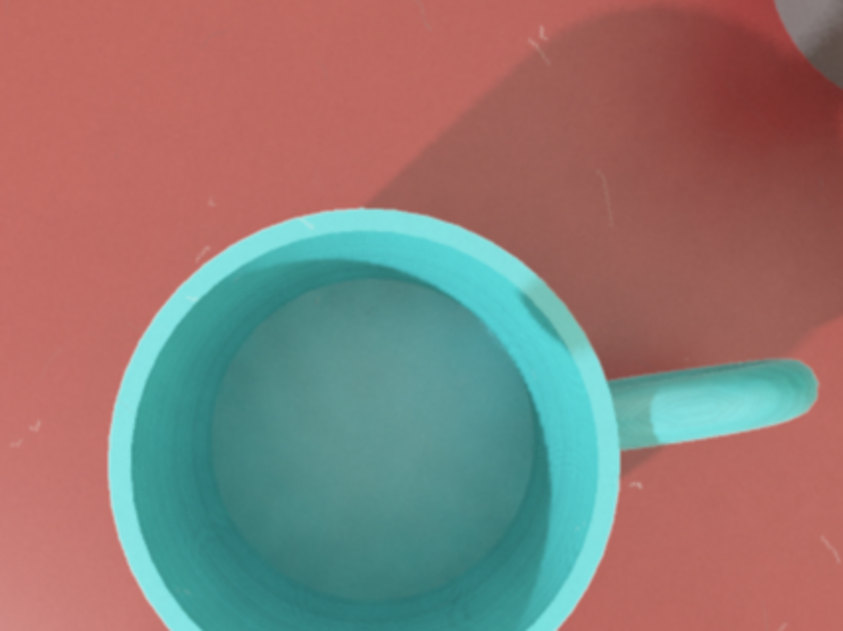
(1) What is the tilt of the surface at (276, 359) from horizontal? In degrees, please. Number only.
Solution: 0
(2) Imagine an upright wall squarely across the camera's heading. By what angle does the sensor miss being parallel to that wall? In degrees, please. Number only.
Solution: 87
